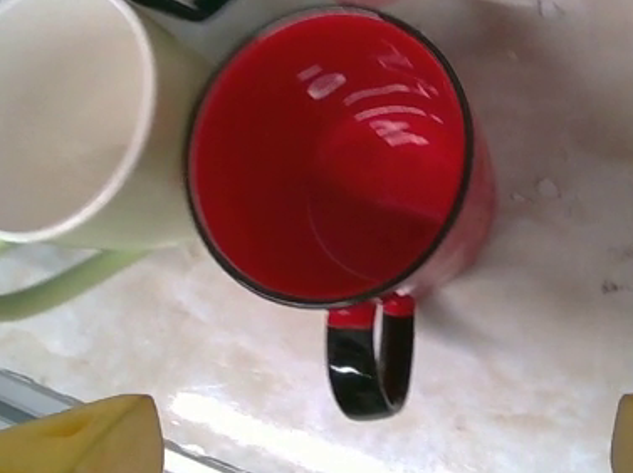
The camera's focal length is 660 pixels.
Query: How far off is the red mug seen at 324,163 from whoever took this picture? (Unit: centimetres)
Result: 26.7cm
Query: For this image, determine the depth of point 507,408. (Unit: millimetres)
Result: 245mm
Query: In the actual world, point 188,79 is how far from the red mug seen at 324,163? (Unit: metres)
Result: 0.073m
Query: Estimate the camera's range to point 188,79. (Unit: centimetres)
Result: 21.2cm
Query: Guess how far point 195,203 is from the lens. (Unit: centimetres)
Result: 20.1cm
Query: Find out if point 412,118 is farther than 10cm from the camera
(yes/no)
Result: Yes
